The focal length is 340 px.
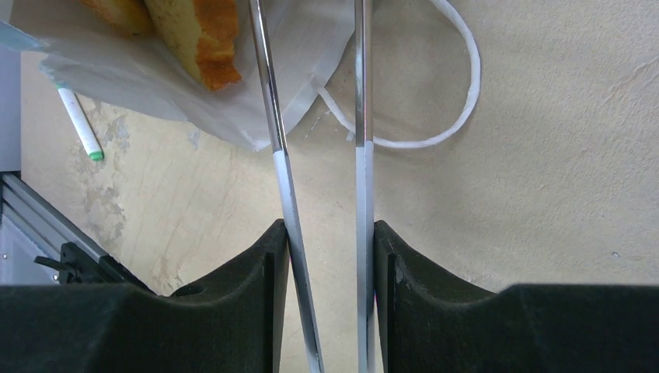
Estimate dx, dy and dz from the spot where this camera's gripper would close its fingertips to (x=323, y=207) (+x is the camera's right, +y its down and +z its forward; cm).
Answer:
(-0.7, -0.4, 8.5)

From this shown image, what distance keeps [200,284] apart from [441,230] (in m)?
0.151

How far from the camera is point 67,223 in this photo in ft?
1.411

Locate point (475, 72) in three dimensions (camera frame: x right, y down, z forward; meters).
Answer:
(0.074, -0.062, 0.176)

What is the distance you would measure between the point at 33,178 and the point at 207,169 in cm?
35.5

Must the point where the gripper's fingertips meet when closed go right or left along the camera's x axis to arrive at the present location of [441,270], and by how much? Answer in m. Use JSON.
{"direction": "right", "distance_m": 0.030}

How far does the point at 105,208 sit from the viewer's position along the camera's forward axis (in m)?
0.377

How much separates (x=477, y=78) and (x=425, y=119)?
0.034 meters

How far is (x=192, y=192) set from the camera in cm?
30.0

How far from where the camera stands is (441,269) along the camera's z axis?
91 millimetres

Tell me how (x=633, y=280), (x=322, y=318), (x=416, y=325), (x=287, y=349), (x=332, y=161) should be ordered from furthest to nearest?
1. (x=287, y=349)
2. (x=322, y=318)
3. (x=332, y=161)
4. (x=633, y=280)
5. (x=416, y=325)

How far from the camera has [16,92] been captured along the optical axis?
0.465 m

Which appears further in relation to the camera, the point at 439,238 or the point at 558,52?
the point at 439,238

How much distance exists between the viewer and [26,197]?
473 millimetres

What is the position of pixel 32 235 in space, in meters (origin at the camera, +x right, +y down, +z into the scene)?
(-0.440, 0.064, 0.479)

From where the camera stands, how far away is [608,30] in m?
0.148

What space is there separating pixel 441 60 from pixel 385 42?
0.036m

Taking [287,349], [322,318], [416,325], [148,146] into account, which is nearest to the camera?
[416,325]

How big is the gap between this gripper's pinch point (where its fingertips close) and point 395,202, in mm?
71

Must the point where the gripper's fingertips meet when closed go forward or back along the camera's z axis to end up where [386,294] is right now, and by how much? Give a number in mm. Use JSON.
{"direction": "back", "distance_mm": 50}

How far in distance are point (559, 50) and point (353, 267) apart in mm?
168

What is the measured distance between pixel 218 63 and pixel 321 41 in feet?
0.218

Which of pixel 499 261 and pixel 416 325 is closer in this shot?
pixel 416 325

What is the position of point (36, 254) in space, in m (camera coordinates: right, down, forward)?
(-0.424, 0.090, 0.469)

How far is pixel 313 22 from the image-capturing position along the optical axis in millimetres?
218

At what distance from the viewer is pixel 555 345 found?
0.031m
